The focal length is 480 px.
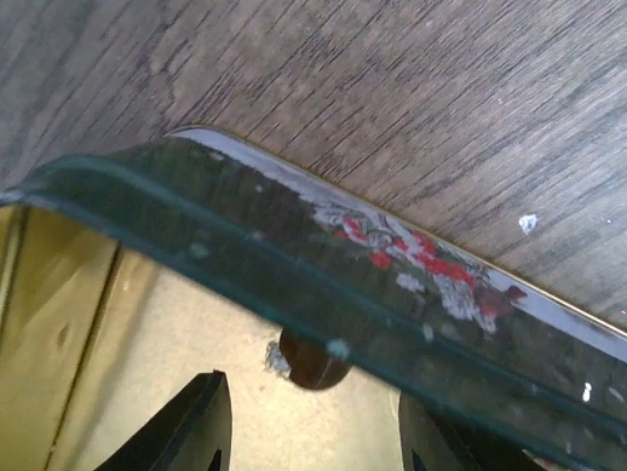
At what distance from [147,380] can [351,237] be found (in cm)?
7.7

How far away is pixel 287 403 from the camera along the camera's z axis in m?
0.119

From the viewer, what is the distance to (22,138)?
111mm

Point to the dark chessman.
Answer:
[311,359]

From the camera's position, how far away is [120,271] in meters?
0.112

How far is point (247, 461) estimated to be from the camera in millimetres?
128

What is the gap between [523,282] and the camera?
10.2 cm

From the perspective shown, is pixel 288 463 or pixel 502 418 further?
pixel 288 463

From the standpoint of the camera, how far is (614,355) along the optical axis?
8.9cm

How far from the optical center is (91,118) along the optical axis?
106 mm

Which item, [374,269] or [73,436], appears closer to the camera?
[374,269]

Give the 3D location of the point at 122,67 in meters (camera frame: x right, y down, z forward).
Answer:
(-0.041, -0.036, 0.101)

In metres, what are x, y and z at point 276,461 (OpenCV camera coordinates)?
(-0.010, 0.060, 0.126)

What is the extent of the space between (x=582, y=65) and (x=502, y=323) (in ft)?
0.165

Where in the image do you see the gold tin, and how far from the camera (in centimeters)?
[201, 236], 5.7 centimeters

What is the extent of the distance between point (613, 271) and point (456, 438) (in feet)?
0.190

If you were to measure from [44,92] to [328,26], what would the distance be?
0.066 m

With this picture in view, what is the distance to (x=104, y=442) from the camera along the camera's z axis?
0.137m

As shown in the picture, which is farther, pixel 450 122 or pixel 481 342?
pixel 450 122
